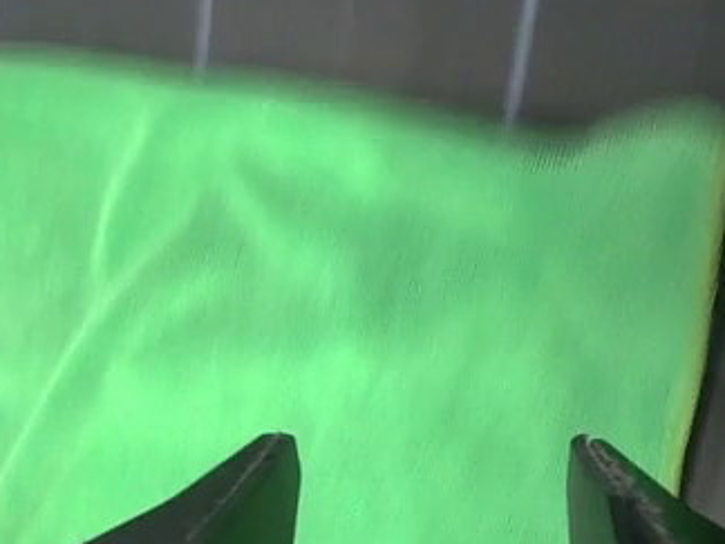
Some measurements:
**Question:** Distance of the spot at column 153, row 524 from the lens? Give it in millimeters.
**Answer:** 98 mm

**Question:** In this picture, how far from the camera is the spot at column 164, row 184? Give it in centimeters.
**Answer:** 30.0 cm

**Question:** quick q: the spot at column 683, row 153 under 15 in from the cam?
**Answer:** yep

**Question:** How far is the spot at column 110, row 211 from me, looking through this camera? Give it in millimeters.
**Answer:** 316 mm

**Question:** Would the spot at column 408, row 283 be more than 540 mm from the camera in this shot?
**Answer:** nope

